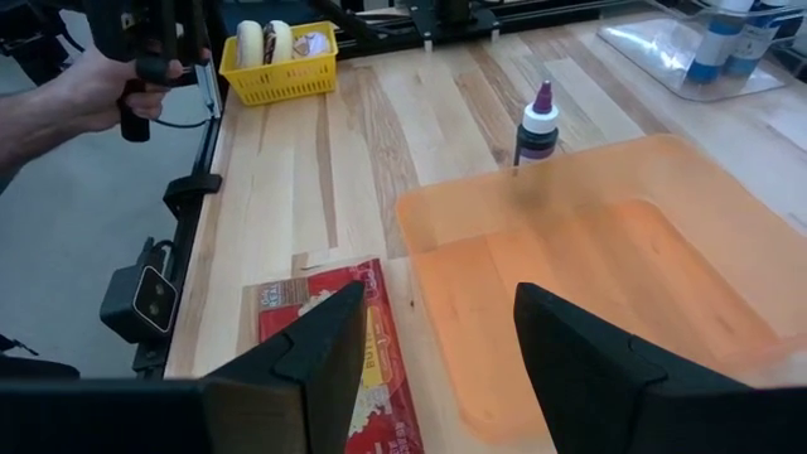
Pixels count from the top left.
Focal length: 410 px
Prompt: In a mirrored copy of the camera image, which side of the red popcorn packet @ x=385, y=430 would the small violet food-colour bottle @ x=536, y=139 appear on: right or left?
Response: left

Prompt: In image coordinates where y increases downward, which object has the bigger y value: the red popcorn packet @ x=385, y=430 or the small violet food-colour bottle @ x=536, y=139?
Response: the red popcorn packet

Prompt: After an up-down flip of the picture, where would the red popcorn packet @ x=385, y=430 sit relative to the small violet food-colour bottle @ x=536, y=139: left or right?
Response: left

